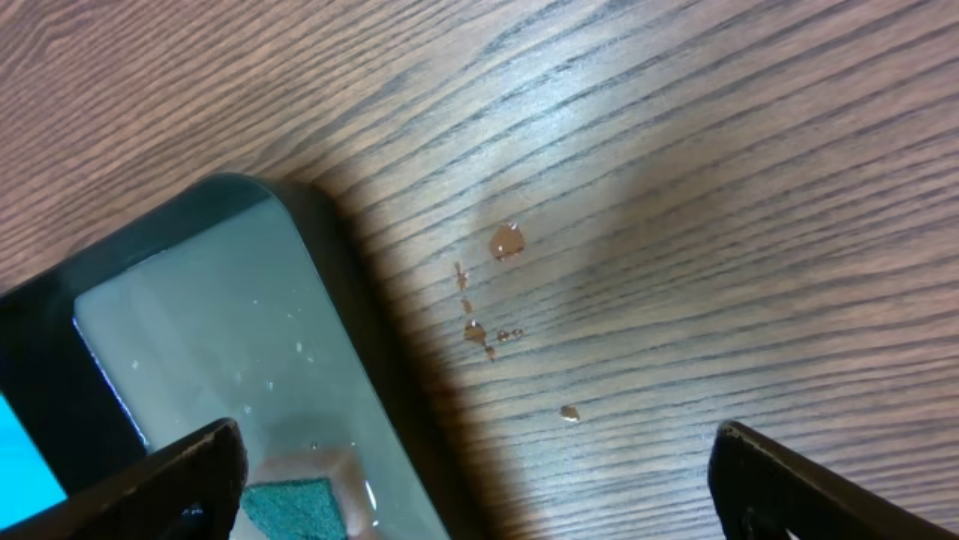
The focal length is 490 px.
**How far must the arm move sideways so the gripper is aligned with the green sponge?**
Left 0.084 meters.

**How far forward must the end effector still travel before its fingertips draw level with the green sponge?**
0.082 meters.

